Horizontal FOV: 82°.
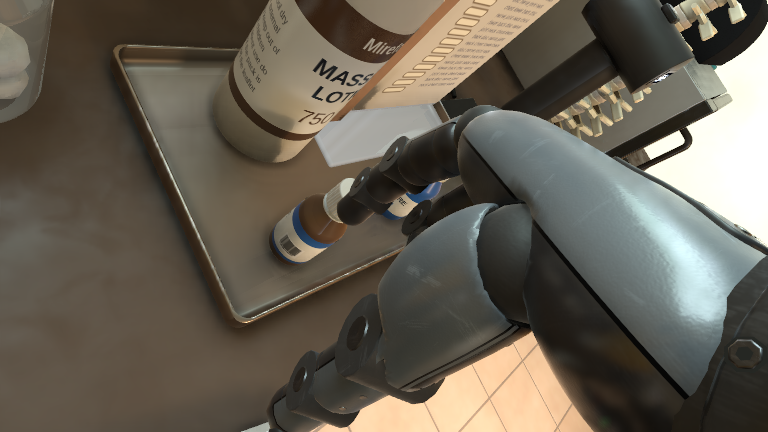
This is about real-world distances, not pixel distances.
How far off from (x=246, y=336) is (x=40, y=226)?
0.416 ft

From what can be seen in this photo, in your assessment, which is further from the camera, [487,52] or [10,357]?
[487,52]

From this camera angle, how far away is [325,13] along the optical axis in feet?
0.761

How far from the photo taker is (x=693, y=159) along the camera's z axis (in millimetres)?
2060

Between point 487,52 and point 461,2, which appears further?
point 487,52

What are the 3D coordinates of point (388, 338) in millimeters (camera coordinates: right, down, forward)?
(1, 28, 102)

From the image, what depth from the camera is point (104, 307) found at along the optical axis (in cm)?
23.9

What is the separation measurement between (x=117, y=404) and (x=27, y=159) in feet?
0.466

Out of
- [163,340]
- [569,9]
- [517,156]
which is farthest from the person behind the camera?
[569,9]

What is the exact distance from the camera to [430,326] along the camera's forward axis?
0.306ft

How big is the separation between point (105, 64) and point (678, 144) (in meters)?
2.388

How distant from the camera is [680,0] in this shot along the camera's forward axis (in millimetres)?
679

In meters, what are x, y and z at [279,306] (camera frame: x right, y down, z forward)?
(-0.066, 0.058, 0.283)

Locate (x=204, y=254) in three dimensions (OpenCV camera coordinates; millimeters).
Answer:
(-108, 23, 267)

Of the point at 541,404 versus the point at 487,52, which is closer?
the point at 487,52

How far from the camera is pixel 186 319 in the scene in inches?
10.32

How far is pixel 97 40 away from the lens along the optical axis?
29.9cm

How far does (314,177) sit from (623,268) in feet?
1.046

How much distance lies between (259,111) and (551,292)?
25.9 cm

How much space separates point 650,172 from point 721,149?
0.293 meters

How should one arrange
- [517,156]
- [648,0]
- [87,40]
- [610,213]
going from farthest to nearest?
[648,0]
[87,40]
[517,156]
[610,213]

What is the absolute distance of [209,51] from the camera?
334mm

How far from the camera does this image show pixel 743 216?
199.0 cm
